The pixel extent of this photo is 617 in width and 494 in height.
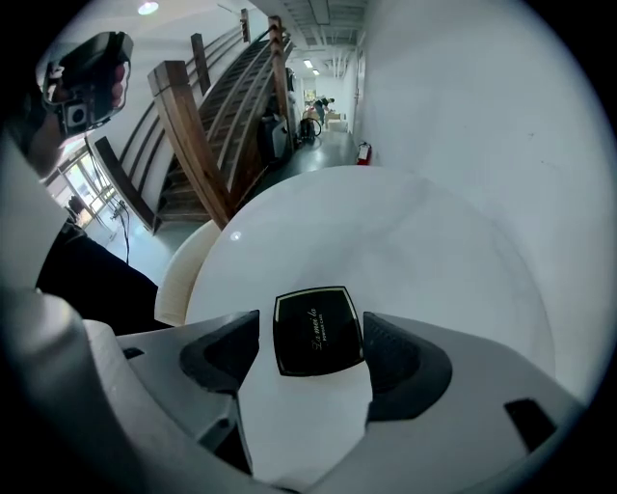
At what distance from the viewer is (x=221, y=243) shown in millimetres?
190

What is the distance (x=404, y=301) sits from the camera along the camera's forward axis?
12.6 cm

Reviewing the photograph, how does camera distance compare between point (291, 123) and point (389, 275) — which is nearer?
point (389, 275)

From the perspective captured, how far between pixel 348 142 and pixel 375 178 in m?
3.469

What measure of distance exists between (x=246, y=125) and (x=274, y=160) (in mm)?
657

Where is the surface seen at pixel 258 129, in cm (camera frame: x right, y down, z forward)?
(-62.2, -143.7, 152.1)

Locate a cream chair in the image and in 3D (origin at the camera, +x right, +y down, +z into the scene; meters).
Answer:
(178,276), at (-0.290, 0.074, 0.260)

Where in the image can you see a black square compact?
(318,330)

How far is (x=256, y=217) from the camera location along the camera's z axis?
0.219m

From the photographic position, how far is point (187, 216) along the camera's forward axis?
4.265ft

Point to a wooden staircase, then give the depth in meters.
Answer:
[207,126], 0.790 meters

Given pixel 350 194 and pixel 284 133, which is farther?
pixel 284 133

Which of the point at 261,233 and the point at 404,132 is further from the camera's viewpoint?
the point at 404,132

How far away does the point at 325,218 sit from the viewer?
0.206 metres

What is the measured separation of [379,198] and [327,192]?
0.299 feet

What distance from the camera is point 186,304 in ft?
0.859

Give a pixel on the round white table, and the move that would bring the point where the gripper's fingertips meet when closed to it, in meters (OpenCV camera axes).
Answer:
(415, 240), offset (0.151, -0.056, 0.064)

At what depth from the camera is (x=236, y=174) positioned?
126.9 cm

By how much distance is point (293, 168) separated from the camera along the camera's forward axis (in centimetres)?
202.3

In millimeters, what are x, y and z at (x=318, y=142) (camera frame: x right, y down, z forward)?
(238, -2265, 2888)
